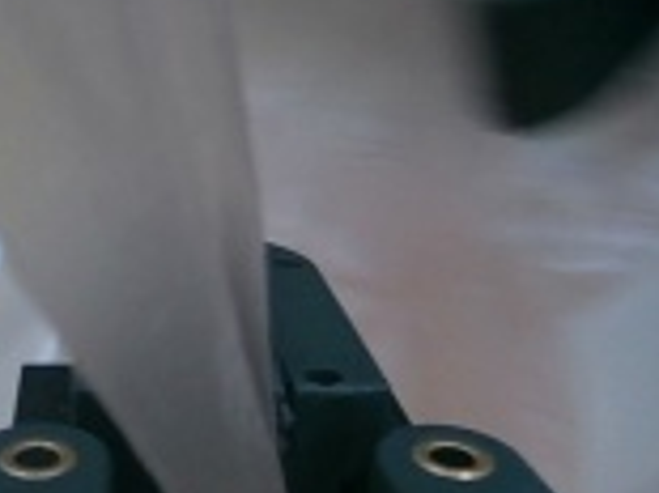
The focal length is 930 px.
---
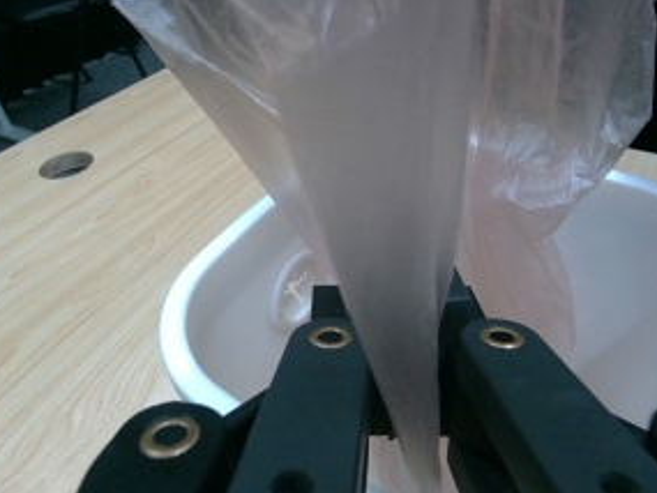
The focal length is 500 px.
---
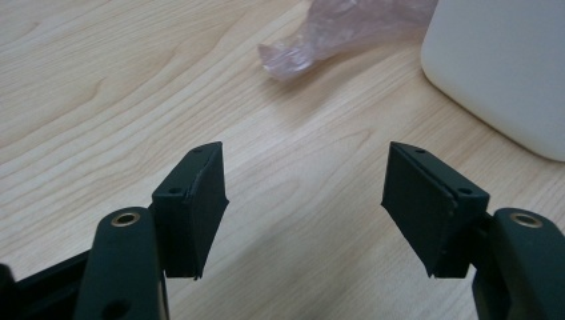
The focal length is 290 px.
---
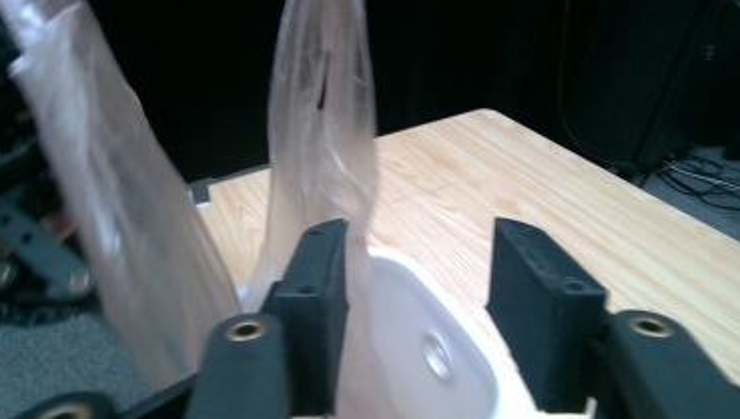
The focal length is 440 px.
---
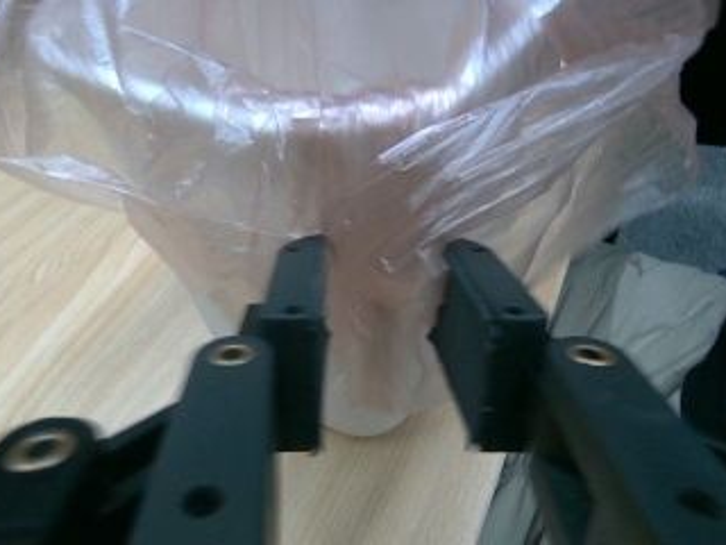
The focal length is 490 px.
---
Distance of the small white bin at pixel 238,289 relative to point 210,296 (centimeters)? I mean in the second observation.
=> 1.4 centimeters
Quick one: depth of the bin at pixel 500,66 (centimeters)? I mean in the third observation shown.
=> 13.0 centimeters
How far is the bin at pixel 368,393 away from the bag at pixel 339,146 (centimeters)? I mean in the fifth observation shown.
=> 7.6 centimeters
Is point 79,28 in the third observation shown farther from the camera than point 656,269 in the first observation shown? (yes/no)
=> yes
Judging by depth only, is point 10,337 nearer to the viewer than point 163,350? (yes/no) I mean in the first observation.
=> no
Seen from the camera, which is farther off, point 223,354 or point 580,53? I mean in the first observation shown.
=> point 580,53
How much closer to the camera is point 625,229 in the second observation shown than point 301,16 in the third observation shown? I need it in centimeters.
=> 5.8 centimeters
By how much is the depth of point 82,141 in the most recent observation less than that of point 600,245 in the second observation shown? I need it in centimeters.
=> 4.0 centimeters
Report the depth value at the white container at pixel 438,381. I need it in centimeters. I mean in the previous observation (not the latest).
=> 24.0 centimeters
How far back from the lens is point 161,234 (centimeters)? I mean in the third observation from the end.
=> 7.3 centimeters
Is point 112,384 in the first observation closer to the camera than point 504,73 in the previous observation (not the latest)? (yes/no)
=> yes
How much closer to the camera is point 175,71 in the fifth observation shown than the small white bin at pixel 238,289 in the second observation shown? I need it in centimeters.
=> 2.9 centimeters
